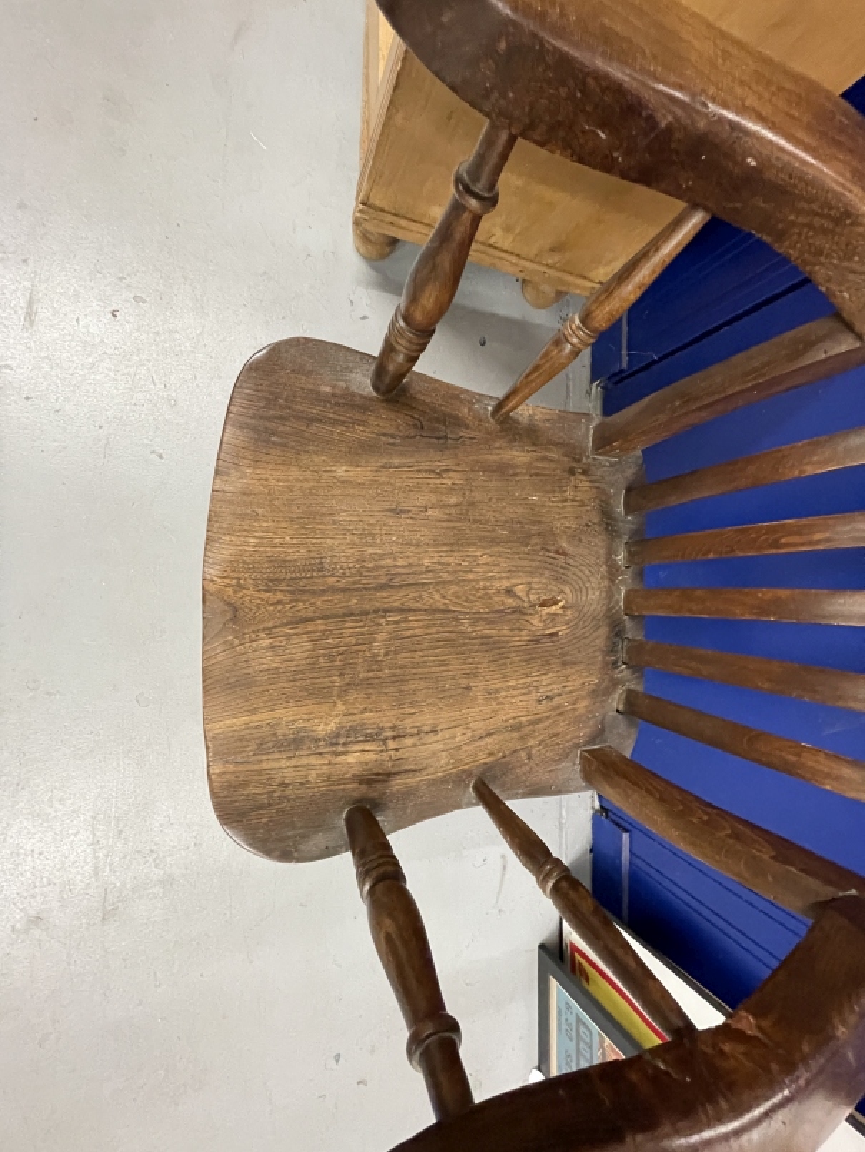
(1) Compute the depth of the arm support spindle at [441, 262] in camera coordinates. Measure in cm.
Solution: Around 47.3 centimeters
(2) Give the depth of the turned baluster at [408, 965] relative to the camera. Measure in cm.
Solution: Around 45.4 centimeters
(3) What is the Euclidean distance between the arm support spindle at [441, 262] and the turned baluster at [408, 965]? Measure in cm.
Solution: Around 41.0 centimeters
